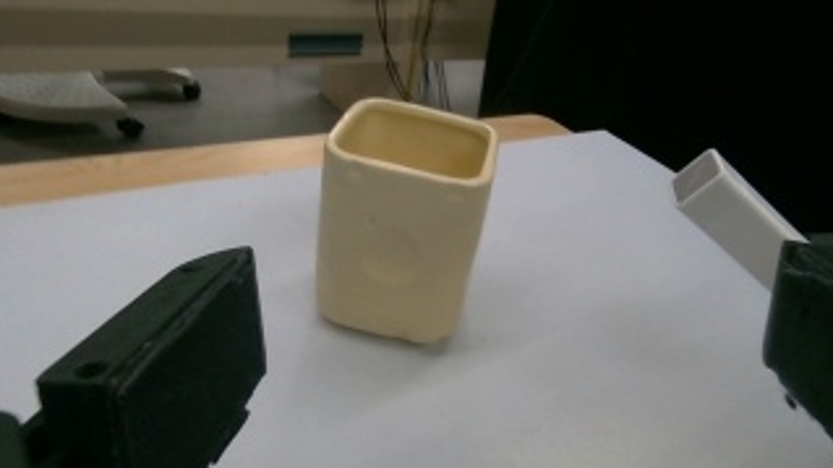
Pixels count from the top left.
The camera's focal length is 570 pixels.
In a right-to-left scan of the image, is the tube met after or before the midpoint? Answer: before
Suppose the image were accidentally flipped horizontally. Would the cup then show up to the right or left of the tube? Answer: right
